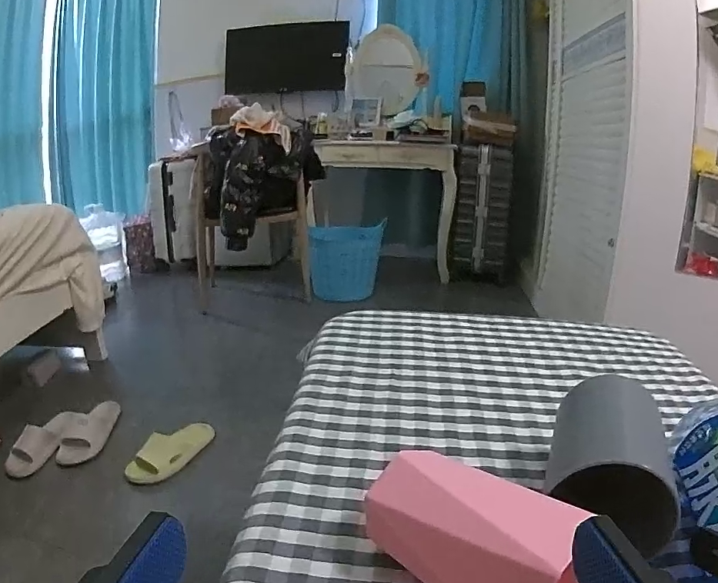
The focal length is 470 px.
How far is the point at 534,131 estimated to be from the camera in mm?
2287

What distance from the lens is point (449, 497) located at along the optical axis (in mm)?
172

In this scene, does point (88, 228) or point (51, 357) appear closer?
point (51, 357)

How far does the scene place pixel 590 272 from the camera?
51.94 inches

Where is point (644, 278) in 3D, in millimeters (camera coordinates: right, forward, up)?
(768, 1127, 69)

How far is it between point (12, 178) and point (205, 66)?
1500 mm

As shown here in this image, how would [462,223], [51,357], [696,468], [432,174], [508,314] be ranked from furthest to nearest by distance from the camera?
[432,174]
[462,223]
[508,314]
[51,357]
[696,468]

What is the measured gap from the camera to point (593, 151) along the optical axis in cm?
132.2

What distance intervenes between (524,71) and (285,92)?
1.318m

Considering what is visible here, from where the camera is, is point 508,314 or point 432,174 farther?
point 432,174

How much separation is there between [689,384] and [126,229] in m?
2.805

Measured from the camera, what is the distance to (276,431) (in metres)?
1.139

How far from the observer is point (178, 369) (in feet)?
4.782

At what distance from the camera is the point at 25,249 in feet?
3.690

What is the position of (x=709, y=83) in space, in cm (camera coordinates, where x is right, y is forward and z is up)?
(92.6, 94.7, 63.3)

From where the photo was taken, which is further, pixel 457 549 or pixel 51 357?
pixel 51 357

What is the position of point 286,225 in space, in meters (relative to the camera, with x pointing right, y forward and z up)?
(-0.402, 2.634, 0.375)

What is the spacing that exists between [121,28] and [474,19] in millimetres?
2281

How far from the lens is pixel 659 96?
0.980 m

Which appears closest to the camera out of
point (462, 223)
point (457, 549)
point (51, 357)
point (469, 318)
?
point (457, 549)

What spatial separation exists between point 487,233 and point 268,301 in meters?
1.089

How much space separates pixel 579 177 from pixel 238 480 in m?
1.402

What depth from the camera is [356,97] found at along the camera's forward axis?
8.109ft
